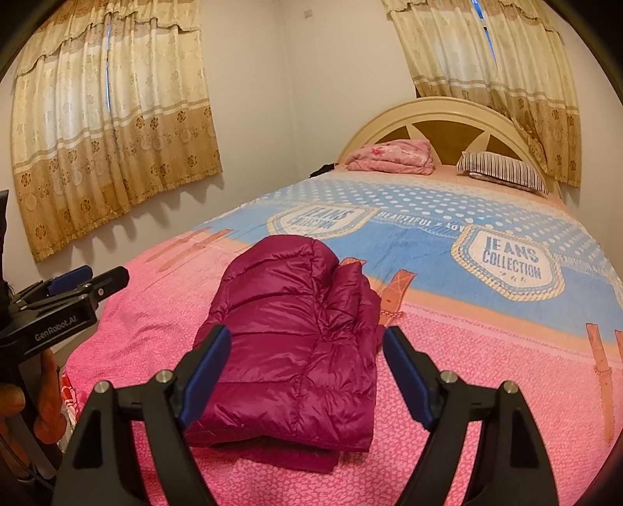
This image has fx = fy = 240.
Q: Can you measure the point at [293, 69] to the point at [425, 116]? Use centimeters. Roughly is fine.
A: About 135 cm.
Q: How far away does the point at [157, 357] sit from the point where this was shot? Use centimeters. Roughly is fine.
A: About 32 cm.
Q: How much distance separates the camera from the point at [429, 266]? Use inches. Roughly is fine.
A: About 17 in.
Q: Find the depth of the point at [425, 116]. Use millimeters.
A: About 1310 mm.
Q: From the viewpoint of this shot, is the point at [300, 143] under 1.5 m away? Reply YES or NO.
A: NO.
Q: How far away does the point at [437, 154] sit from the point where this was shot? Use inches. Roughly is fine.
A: About 55 in.
